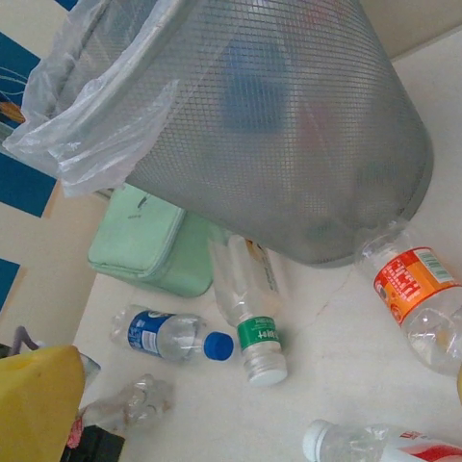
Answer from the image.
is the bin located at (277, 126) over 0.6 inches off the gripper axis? Yes
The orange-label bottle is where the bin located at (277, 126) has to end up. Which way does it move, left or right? Right
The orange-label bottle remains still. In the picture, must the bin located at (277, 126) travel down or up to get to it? Down
